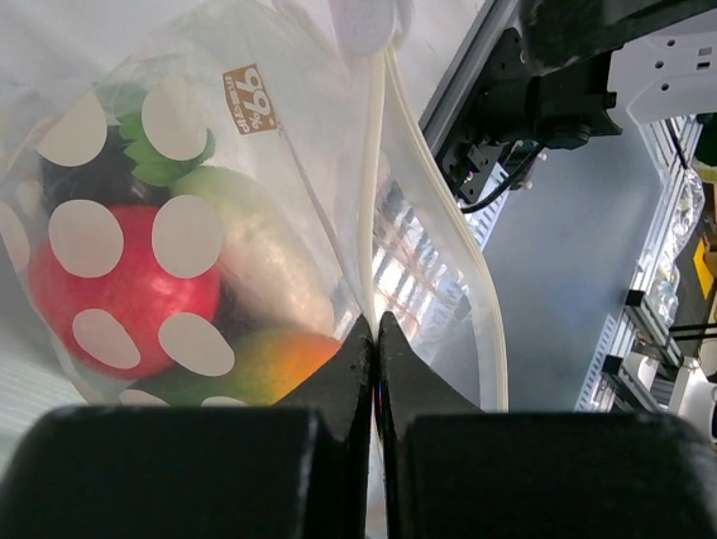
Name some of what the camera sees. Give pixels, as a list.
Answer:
- zipper (369, 184)

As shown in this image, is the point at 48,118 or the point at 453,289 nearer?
the point at 48,118

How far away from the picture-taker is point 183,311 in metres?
0.199

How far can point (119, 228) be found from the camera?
0.663ft

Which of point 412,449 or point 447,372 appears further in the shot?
point 447,372

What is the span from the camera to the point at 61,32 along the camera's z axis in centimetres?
28.8

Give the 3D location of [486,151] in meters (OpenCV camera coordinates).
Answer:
(0.136, -0.126, 0.517)

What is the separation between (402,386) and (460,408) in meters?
0.014

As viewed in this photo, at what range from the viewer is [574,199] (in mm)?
667

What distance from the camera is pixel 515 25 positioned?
1.777 ft

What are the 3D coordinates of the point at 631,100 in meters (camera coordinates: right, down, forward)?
(0.215, -0.133, 0.375)

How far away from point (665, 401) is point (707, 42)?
0.799 meters

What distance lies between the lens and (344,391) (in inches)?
3.47

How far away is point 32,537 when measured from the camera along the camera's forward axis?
31mm

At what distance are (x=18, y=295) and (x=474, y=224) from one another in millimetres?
409

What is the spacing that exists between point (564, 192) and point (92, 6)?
1.842ft

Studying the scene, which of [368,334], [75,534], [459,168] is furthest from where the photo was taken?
[459,168]

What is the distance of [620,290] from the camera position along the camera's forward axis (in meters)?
0.789
